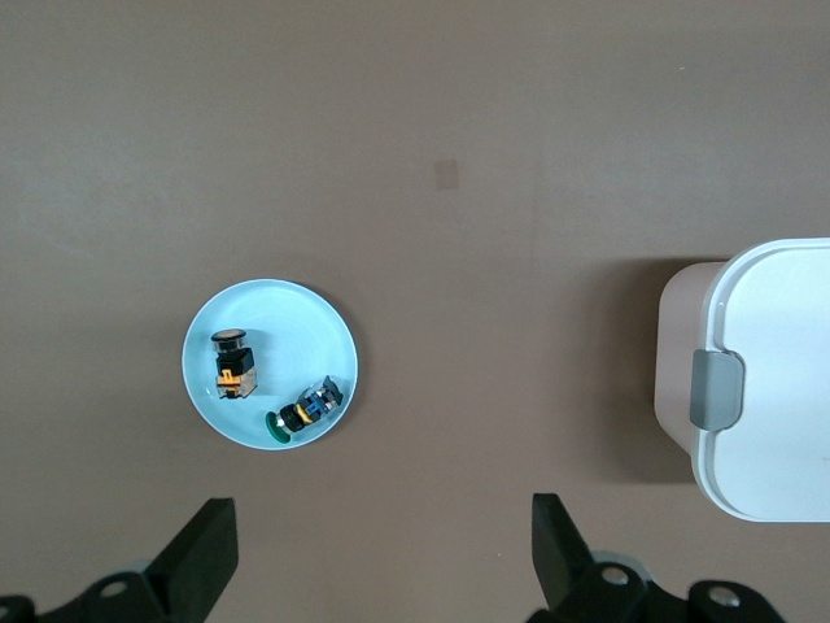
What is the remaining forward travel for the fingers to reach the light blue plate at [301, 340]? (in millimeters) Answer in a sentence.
Along the gripper's pointing direction, the light blue plate at [301, 340] lies ahead of the fingertips by 382 mm.

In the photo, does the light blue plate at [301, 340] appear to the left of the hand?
Yes

